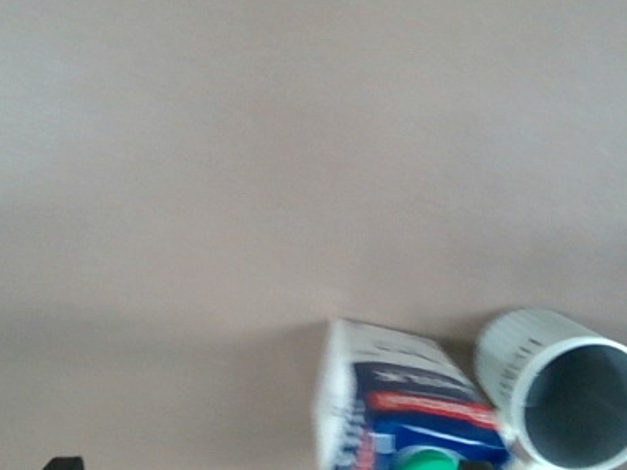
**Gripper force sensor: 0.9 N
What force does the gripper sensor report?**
The gripper force sensor reports 0.9 N.

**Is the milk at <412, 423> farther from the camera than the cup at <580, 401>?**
nope

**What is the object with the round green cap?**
It is a carton that looks like a milk carton.

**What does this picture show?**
A blue, white and red carton with a green cap sits beside a white cup on a plain beige-grey surface.

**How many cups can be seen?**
There is one cup.

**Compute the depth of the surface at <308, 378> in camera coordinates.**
17.7 in

